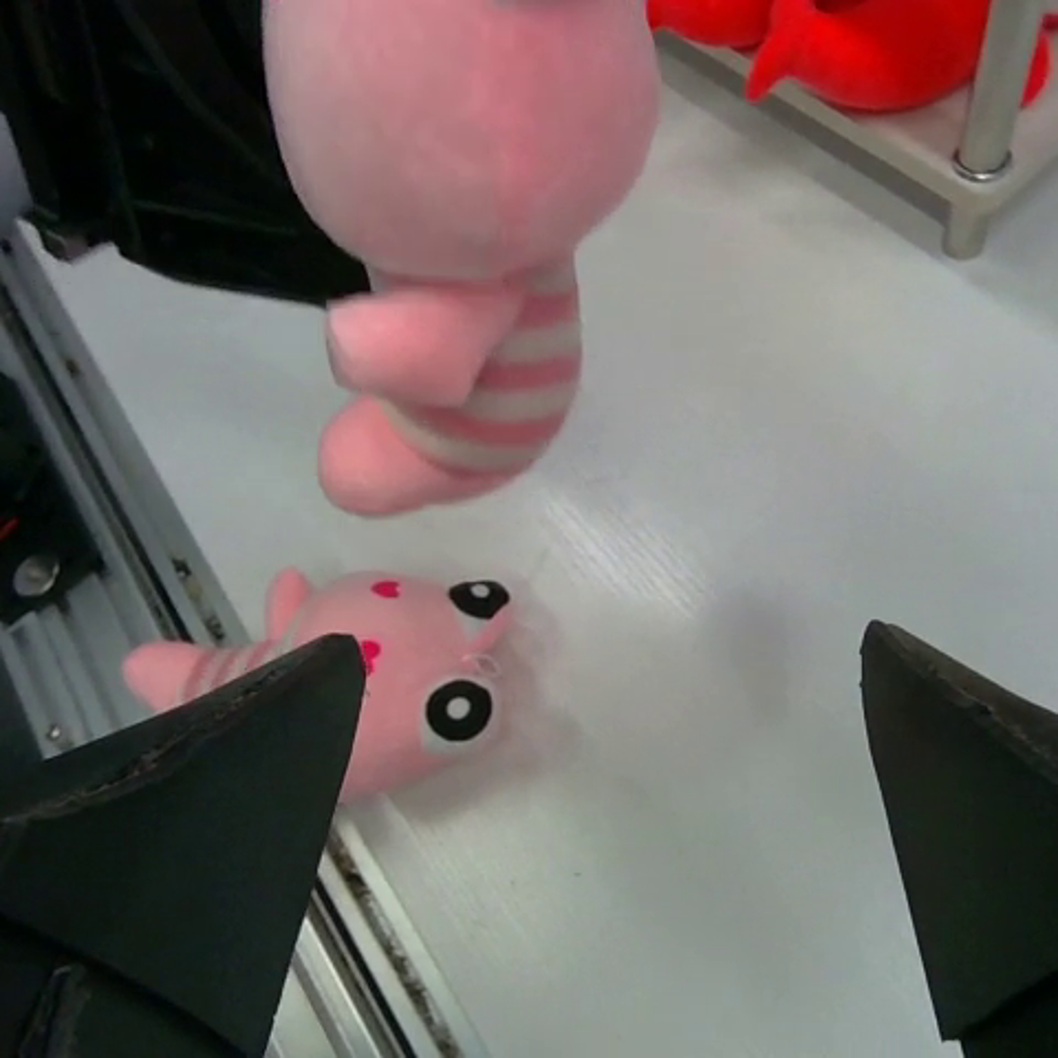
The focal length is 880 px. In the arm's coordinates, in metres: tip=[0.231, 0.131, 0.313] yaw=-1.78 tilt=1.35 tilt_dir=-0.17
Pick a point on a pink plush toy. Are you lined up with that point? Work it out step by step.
Pink plush toy: pixel (461, 137)
Spot straight below the gripper: (737, 858)
Error right in the image: about -0.023 m
Error up in the image: about 0.092 m
Image right, in the arm's axes = (cos(yaw), sin(yaw)) = (cos(-1.78), sin(-1.78)) = (-0.208, -0.978)
Image up, in the arm's axes = (-sin(yaw), cos(yaw)) = (0.978, -0.208)
Move = error right * image right + error up * image up = -0.023 * (-0.208, -0.978) + 0.092 * (0.978, -0.208) = (0.095, 0.003) m
New position = tip + move = (0.231, 0.131) + (0.095, 0.003) = (0.326, 0.134) m
Length of the move = sqrt(0.095^2 + 0.003^2) = 0.095 m
Lined up (within 0.02 m)? 0.095 >= 0.02, so no
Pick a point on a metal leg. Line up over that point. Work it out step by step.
Metal leg: pixel (999, 82)
Spot straight below the gripper: (737, 858)
Error right in the image: about 0.150 m
Error up in the image: about 0.318 m
Image right, in the arm's axes = (cos(yaw), sin(yaw)) = (cos(-1.78), sin(-1.78)) = (-0.208, -0.978)
Image up, in the arm's axes = (-sin(yaw), cos(yaw)) = (0.978, -0.208)
Move = error right * image right + error up * image up = 0.150 * (-0.208, -0.978) + 0.318 * (0.978, -0.208) = (0.280, -0.213) m
New position = tip + move = (0.231, 0.131) + (0.280, -0.213) = (0.511, -0.082) m
Length of the move = sqrt(0.280^2 + (-0.213)^2) = 0.352 m
Lined up before the move (within 0.02 m)? 0.352 >= 0.02, so no
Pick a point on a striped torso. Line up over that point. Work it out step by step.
Striped torso: pixel (514, 408)
Spot straight below the gripper: (737, 858)
Error right in the image: about -0.039 m
Error up in the image: about 0.092 m
Image right, in the arm's axes = (cos(yaw), sin(yaw)) = (cos(-1.78), sin(-1.78)) = (-0.208, -0.978)
Image up, in the arm's axes = (-sin(yaw), cos(yaw)) = (0.978, -0.208)
Move = error right * image right + error up * image up = -0.039 * (-0.208, -0.978) + 0.092 * (0.978, -0.208) = (0.098, 0.019) m
New position = tip + move = (0.231, 0.131) + (0.098, 0.019) = (0.329, 0.150) m
Length of the move = sqrt(0.098^2 + 0.019^2) = 0.100 m
Lined up before the move (within 0.02 m)? 0.100 >= 0.02, so no
